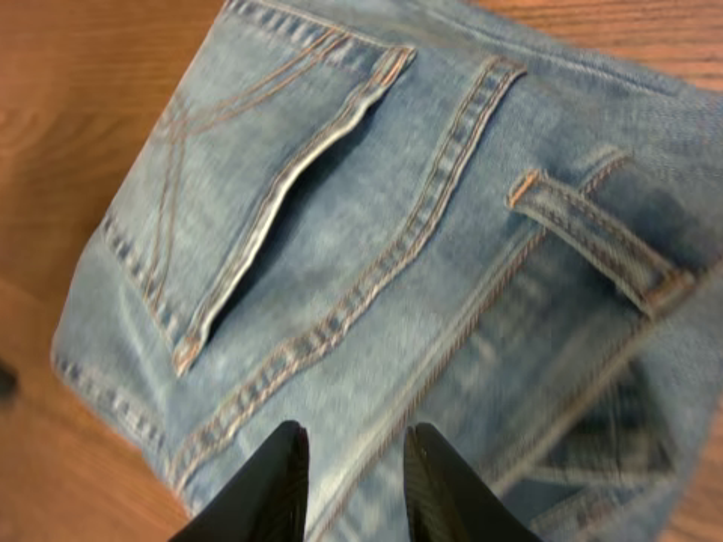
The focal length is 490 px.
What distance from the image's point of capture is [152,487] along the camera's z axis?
27.1 cm

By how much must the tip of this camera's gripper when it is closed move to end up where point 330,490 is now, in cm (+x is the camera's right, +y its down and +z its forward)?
(-1.1, 5.8, 11.0)

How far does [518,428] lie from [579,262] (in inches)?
2.49

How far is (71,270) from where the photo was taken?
1.019 ft

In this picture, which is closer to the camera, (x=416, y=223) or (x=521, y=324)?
(x=521, y=324)

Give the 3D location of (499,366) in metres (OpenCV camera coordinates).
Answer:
(0.051, 0.035, 0.182)

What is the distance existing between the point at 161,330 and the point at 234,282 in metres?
0.053

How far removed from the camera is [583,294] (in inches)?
6.77

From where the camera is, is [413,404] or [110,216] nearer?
[413,404]

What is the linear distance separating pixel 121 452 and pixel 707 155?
0.318m

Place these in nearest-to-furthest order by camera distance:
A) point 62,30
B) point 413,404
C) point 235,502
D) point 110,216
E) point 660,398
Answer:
point 235,502
point 660,398
point 413,404
point 110,216
point 62,30

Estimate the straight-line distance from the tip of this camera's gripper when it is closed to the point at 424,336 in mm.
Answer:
104

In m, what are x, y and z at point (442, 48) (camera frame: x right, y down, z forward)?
(0.033, -0.092, 0.202)

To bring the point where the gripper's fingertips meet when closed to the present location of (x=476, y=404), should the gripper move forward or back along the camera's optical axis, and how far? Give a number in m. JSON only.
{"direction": "forward", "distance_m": 0.090}

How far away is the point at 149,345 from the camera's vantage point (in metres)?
0.259

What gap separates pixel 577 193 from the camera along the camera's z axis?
6.84 inches

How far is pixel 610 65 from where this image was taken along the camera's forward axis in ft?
0.570

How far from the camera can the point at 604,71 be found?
17.5 cm

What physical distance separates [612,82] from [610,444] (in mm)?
127

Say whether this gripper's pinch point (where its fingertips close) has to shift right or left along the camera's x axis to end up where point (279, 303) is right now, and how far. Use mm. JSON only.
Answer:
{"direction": "left", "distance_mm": 37}

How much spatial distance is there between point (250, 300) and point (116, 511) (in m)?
0.164

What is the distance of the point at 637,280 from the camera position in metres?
0.165

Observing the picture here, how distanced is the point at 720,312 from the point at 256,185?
19.2 cm

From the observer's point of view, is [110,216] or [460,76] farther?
[110,216]

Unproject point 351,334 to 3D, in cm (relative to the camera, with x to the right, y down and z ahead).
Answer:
(-0.4, 2.7, 20.9)

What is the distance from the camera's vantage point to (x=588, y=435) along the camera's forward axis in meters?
0.169

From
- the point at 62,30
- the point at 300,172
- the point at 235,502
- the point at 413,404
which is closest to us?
the point at 235,502
